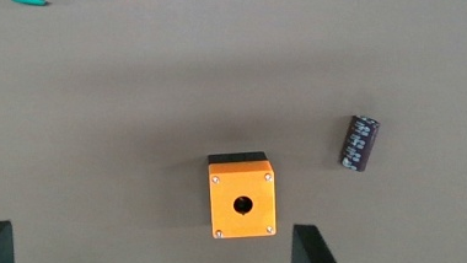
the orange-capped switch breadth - 7 cm
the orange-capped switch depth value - 53 cm
